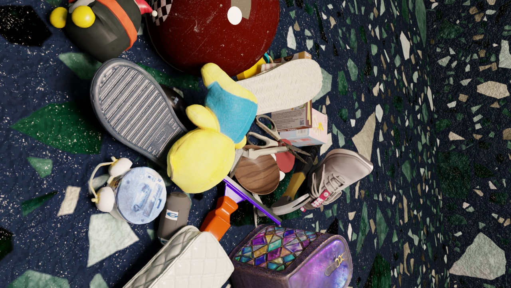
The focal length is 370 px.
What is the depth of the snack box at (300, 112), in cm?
92.2
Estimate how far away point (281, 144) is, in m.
0.863
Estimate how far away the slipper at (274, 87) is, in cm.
83.3
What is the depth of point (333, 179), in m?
0.877
